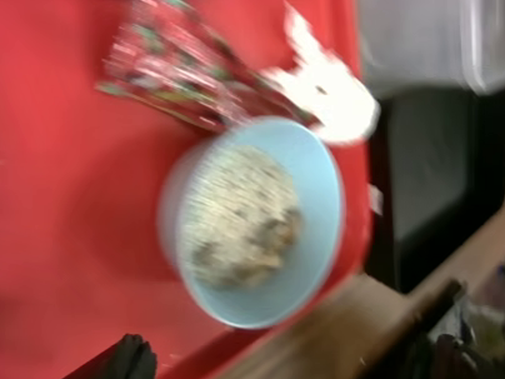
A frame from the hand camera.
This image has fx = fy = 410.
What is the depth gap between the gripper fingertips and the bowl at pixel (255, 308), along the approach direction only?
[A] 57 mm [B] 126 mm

B

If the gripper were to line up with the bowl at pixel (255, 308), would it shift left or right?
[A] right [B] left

B

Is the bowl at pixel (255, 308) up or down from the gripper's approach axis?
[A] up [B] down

B

